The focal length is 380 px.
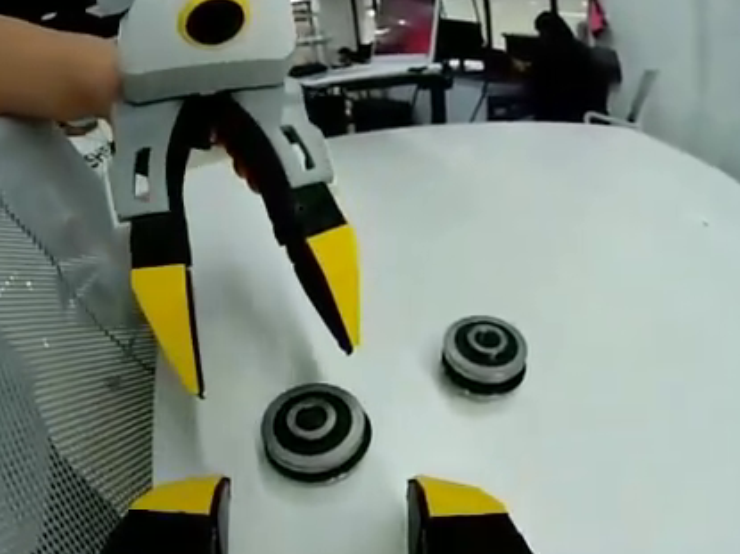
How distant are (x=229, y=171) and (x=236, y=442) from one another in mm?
432

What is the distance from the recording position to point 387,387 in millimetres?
175

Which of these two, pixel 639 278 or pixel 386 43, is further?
pixel 386 43

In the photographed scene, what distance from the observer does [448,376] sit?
172 millimetres

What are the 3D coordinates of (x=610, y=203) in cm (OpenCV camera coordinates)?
(28.0, -8.5, 36.8)

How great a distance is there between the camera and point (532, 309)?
221mm

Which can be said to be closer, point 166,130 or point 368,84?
point 166,130

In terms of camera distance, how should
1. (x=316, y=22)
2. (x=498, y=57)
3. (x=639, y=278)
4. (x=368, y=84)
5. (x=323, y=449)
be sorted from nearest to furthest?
(x=323, y=449) < (x=639, y=278) < (x=368, y=84) < (x=498, y=57) < (x=316, y=22)

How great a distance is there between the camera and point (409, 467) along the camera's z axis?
0.14m

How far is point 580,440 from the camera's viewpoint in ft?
0.47

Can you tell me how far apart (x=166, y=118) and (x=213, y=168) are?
0.42 m

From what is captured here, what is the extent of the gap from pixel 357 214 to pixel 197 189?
0.784 feet

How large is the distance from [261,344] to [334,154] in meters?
0.39

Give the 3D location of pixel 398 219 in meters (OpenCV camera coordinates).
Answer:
(0.025, -0.049, 0.326)

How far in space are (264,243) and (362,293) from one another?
10.8 centimetres

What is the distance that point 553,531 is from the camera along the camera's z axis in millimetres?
109

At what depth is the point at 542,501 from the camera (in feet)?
0.40

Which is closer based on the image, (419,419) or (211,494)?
(211,494)

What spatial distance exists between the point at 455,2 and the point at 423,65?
4205 millimetres

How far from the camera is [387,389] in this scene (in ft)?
0.57

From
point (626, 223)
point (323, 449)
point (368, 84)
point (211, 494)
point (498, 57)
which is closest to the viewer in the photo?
point (211, 494)

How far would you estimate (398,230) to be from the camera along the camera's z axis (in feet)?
1.01

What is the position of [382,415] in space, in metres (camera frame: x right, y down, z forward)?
(0.007, 0.062, 0.161)
